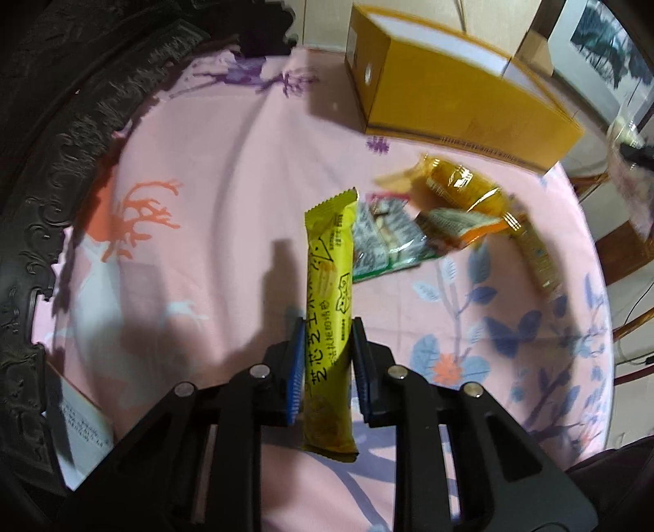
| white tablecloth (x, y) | Not in the image |
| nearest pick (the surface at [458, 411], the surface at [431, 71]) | surface at [458, 411] |
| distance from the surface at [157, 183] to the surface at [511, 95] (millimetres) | 375 |
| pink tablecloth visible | True |
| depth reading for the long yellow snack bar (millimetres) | 111 |
